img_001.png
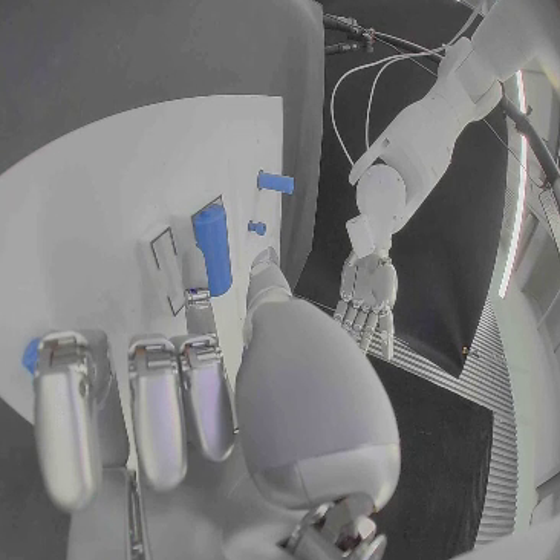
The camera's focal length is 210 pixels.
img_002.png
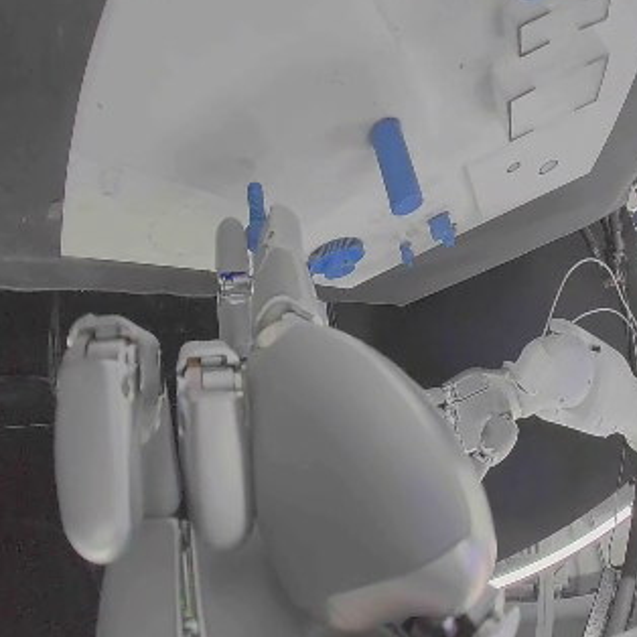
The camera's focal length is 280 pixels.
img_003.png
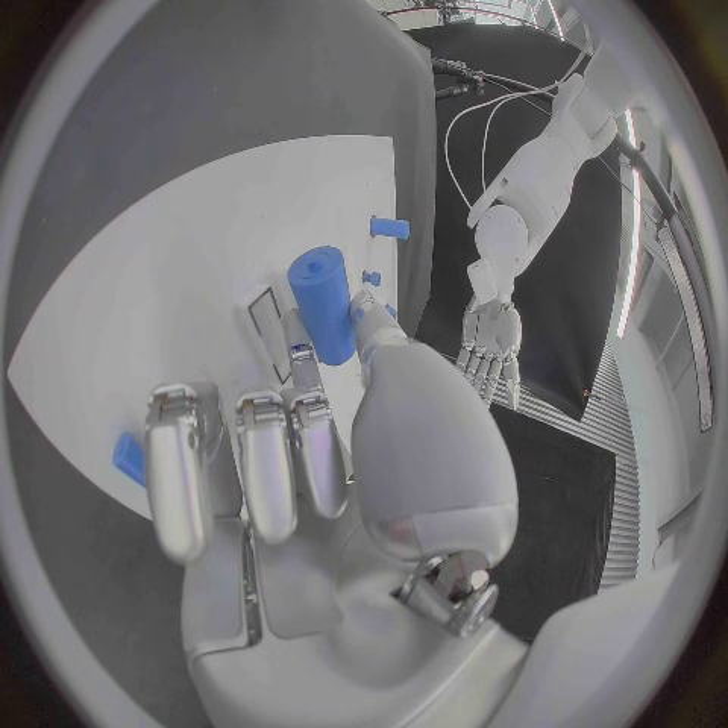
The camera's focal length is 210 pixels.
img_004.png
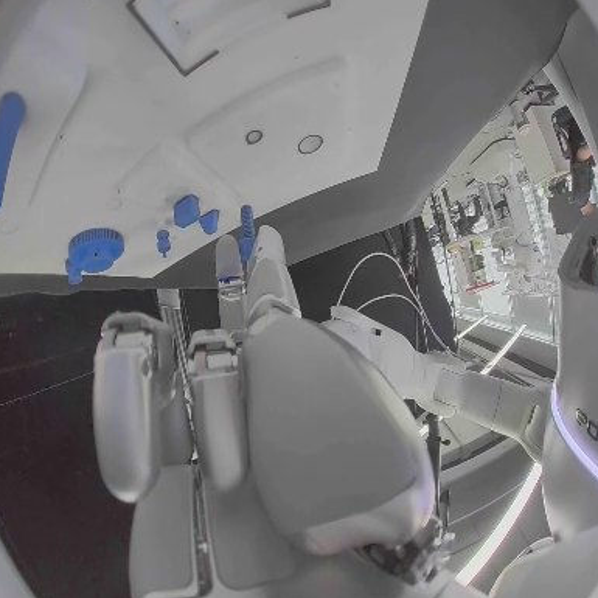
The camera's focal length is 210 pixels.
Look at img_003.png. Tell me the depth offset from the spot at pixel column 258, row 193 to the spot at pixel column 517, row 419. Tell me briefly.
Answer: 27.9 inches, approximately.
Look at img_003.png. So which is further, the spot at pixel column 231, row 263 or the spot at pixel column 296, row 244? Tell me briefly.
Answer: It's the spot at pixel column 296, row 244.
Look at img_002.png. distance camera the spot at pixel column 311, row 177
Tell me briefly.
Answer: 6.2 inches, roughly.
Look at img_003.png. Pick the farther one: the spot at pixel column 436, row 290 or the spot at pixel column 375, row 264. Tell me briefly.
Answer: The spot at pixel column 436, row 290 is the farther one.
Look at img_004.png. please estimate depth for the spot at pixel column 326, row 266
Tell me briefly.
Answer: 31.0 inches from the camera.
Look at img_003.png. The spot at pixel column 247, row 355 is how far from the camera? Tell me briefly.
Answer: I'd say 4.8 inches.
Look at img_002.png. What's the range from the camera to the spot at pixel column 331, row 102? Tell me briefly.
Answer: 4.3 inches.
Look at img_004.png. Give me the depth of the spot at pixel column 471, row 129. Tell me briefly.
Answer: It's about 7.3 inches away.
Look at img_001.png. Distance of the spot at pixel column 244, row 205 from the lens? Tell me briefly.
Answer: The depth is 9.3 inches.
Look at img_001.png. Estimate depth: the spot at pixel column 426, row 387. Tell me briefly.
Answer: About 33.9 inches from the camera.
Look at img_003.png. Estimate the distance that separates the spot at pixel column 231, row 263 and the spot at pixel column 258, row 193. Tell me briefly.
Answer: That's roughly 1.6 inches.
